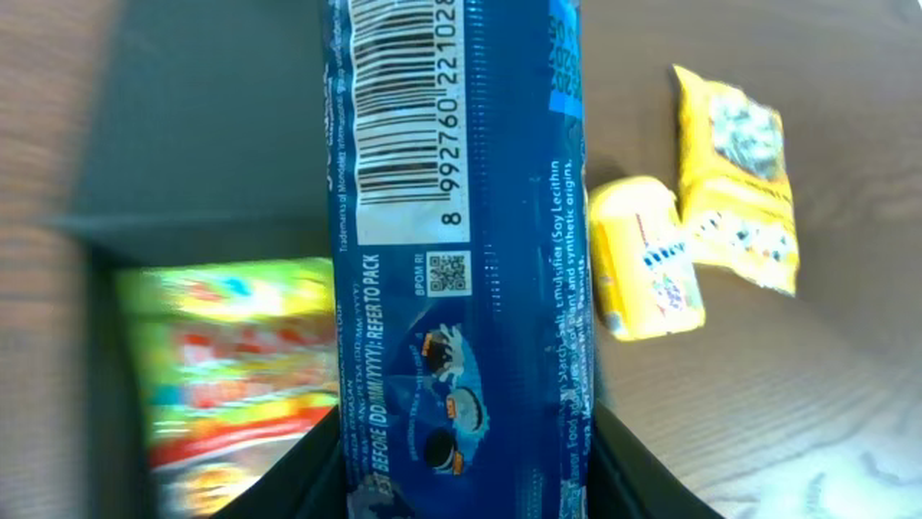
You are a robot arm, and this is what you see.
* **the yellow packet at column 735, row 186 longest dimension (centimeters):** 15.9
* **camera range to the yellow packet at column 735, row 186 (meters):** 0.347
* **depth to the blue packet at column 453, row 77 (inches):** 2.4
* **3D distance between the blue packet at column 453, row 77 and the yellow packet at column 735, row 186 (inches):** 13.9
